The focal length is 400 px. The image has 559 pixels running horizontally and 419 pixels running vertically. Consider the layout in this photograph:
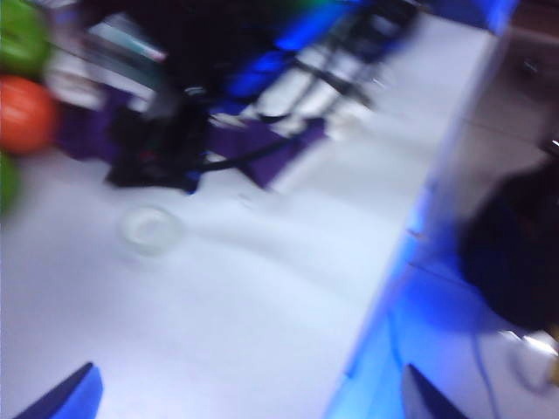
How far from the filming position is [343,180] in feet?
1.319

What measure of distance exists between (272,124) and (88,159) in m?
0.202

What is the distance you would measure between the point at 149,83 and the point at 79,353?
24.5 cm

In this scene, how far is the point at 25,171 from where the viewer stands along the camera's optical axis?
0.416 m

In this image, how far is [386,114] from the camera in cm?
44.3

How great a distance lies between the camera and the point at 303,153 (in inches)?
16.29

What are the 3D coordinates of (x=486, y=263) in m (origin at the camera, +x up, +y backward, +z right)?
(-0.134, -1.013, 0.506)

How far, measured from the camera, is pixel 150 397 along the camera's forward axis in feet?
1.009

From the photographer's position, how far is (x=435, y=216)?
3.803ft

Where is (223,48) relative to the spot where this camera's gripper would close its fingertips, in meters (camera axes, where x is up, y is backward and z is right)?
(0.129, -0.127, -0.026)

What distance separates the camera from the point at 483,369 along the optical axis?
3.154ft

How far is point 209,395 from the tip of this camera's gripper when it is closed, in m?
0.243

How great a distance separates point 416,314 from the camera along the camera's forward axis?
1.021 metres

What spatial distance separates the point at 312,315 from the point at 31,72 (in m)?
0.366

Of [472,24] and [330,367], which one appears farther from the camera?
[472,24]

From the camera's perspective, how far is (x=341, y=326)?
0.330 m

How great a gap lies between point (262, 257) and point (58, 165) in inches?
9.56

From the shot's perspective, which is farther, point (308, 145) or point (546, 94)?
point (546, 94)

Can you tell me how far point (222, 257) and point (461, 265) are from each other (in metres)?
0.909

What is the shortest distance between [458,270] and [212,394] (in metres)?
0.937

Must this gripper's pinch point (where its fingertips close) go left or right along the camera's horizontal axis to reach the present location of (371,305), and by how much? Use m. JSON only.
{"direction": "right", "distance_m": 0.082}

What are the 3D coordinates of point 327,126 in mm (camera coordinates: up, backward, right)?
(86, -405, 41)

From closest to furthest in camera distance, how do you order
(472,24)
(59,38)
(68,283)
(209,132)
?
1. (209,132)
2. (68,283)
3. (59,38)
4. (472,24)

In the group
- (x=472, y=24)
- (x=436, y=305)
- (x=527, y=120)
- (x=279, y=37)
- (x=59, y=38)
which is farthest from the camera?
(x=527, y=120)

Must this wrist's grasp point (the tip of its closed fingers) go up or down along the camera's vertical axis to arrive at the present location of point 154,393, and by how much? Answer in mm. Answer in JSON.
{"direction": "down", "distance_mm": 104}

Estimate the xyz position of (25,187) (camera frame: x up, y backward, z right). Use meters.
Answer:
(0.024, -0.406, -0.266)
